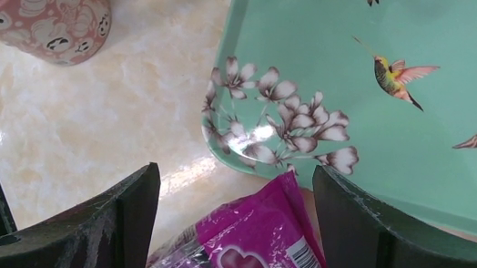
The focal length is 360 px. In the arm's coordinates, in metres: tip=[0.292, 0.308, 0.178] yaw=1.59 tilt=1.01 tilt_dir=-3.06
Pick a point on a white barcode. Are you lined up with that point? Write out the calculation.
White barcode: pixel (301, 253)
Spot straight below the gripper: (255, 173)
Offset right in the picture ≈ 0.034 m
Offset up in the picture ≈ -0.054 m
Picture right, in the arm's axes = (cos(yaw), sin(yaw)) = (cos(1.59), sin(1.59)) = (-0.019, 1.000)
Picture up, in the arm's axes = (-sin(yaw), cos(yaw)) = (-1.000, -0.019)
Move = offset right * picture right + offset up * picture up = 0.034 * (-0.019, 1.000) + (-0.054) * (-1.000, -0.019) = (0.053, 0.035) m
Goal = tip + move = (0.292, 0.308) + (0.053, 0.035) = (0.345, 0.343) m
Length of the move = sqrt(0.053^2 + 0.035^2) = 0.064 m
Lined up (within 0.02 m)? 0.064 >= 0.02, so no
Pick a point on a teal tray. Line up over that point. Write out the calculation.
Teal tray: pixel (297, 101)
Spot straight below the gripper: (255, 173)
Offset right in the picture ≈ 0.035 m
Offset up in the picture ≈ 0.061 m
Picture right, in the arm's axes = (cos(yaw), sin(yaw)) = (cos(1.59), sin(1.59)) = (-0.019, 1.000)
Picture up, in the arm's axes = (-sin(yaw), cos(yaw)) = (-1.000, -0.019)
Move = offset right * picture right + offset up * picture up = 0.035 * (-0.019, 1.000) + 0.061 * (-1.000, -0.019) = (-0.062, 0.034) m
Goal = tip + move = (0.292, 0.308) + (-0.062, 0.034) = (0.230, 0.342) m
Length of the move = sqrt((-0.062)^2 + 0.034^2) = 0.071 m
Lined up before the move (within 0.02 m)? 0.071 >= 0.02, so no
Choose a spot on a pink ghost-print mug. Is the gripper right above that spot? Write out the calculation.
Pink ghost-print mug: pixel (52, 15)
Spot straight below the gripper: (255, 173)
Offset right in the picture ≈ -0.152 m
Offset up in the picture ≈ 0.117 m
Picture right, in the arm's axes = (cos(yaw), sin(yaw)) = (cos(1.59), sin(1.59)) = (-0.019, 1.000)
Picture up, in the arm's axes = (-sin(yaw), cos(yaw)) = (-1.000, -0.019)
Move = offset right * picture right + offset up * picture up = -0.152 * (-0.019, 1.000) + 0.117 * (-1.000, -0.019) = (-0.114, -0.154) m
Goal = tip + move = (0.292, 0.308) + (-0.114, -0.154) = (0.178, 0.154) m
Length of the move = sqrt((-0.114)^2 + (-0.154)^2) = 0.192 m
Lined up (within 0.02 m)? 0.192 >= 0.02, so no
